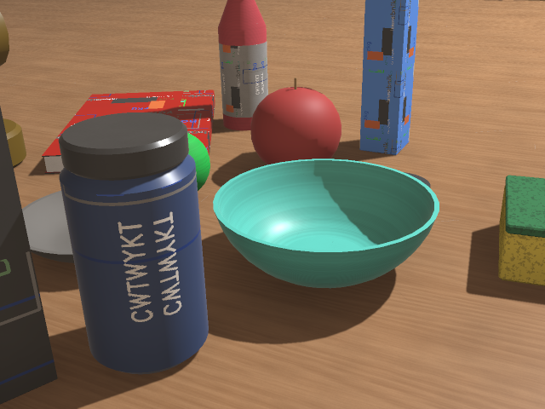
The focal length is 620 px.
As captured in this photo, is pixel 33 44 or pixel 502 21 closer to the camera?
pixel 33 44

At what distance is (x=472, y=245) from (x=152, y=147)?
262 millimetres

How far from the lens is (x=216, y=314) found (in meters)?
0.374

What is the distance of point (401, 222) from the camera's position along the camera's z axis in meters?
0.433

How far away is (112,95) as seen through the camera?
2.554 feet

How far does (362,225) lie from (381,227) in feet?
0.053

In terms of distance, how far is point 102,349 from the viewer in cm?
31.9

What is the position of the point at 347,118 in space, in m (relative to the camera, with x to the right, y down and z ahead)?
(0.088, -0.101, 0.732)

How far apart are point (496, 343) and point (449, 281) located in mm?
66

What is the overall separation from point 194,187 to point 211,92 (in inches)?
19.51

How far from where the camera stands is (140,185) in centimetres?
28.0

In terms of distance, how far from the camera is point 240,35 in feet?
2.145

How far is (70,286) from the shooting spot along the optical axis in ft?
1.334

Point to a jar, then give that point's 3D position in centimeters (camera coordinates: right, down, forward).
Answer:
(135, 239), at (-6.3, 1.6, 28.7)

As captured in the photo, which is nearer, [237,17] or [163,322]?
[163,322]

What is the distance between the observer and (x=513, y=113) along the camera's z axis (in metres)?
0.732

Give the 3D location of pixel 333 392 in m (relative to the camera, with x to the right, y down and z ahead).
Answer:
(0.030, 0.093, 0.311)

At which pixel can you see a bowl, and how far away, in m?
[325,220], 0.465 m

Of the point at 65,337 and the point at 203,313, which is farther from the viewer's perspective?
the point at 65,337
